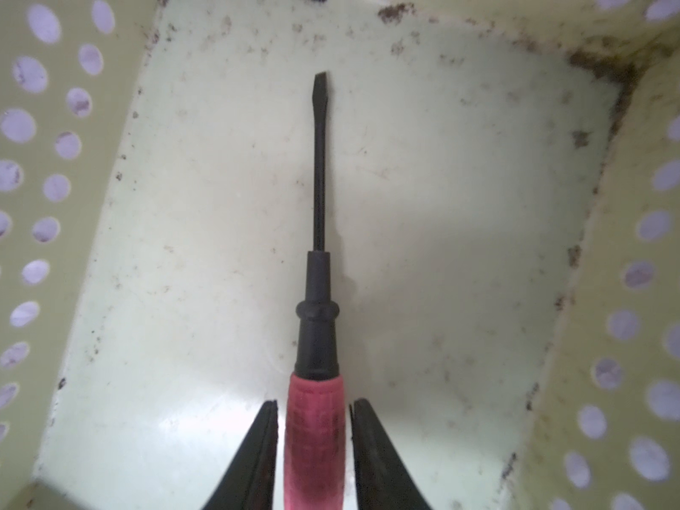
The surface at (251, 323) or the screwdriver located at (315, 441): which one is farther away from the camera?
Answer: Of the surface at (251, 323) and the screwdriver located at (315, 441), the camera is farther from the surface at (251, 323).
The surface at (338, 423) or the surface at (432, 412): which one is farther away from the camera?
Answer: Of the surface at (338, 423) and the surface at (432, 412), the camera is farther from the surface at (432, 412).
The surface at (523, 66) or the surface at (21, 308): which one is farther away from the camera?
Answer: Of the surface at (523, 66) and the surface at (21, 308), the camera is farther from the surface at (523, 66).
Does the surface at (228, 302) lie beyond 5 cm of the camera? (yes/no)
Answer: Yes
Does the surface at (511, 240) fall at a range of less than 9 cm from the camera? (yes/no)
Answer: No
how far the screwdriver located at (315, 441) from the surface at (251, 323)
Answer in centimeters.
Answer: Going straight from the screwdriver located at (315, 441) to the surface at (251, 323) covers 4.8 cm.
